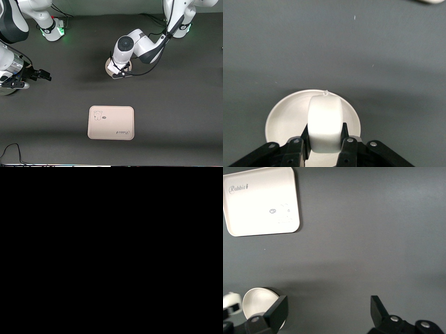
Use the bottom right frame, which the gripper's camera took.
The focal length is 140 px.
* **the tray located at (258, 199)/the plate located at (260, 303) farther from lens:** The plate
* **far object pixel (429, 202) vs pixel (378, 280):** Pixel (378, 280)
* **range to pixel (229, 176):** 51.6 centimeters
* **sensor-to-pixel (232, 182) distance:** 51.8 centimeters
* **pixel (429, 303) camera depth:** 44.6 centimeters
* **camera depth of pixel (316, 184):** 45.5 centimeters
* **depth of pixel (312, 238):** 49.1 centimeters
